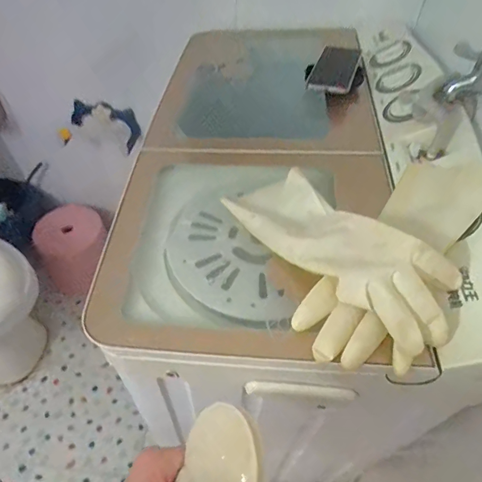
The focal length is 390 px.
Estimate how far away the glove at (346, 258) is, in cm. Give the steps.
Edge pixels: (221, 200), (448, 332)
True size ≈ 32.1 cm
Size in the image = sqrt((448 - 221)^2 + (332 - 200)^2) = 263 px
Distance = focal length * true size / size in the image = 390 * 32.1 / 263 = 47.6 cm
